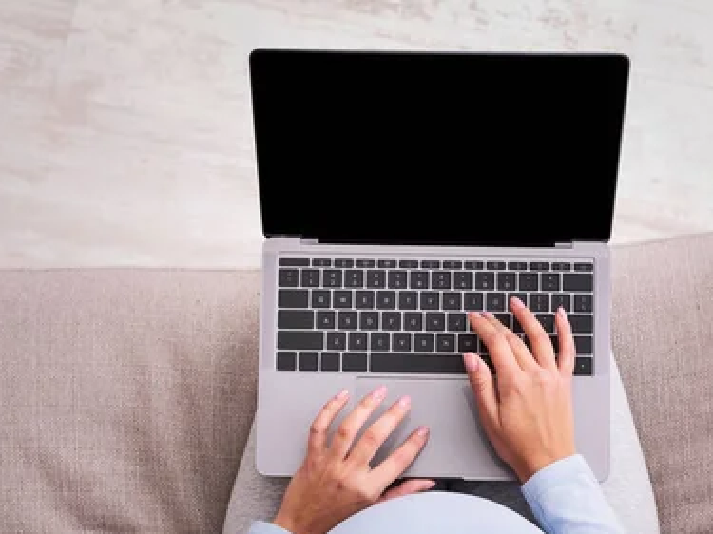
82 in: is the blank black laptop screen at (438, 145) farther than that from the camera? no
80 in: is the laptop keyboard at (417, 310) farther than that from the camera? no
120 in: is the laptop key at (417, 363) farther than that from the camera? no
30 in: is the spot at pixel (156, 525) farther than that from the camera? yes
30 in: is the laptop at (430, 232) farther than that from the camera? yes
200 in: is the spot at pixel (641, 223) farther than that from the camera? no
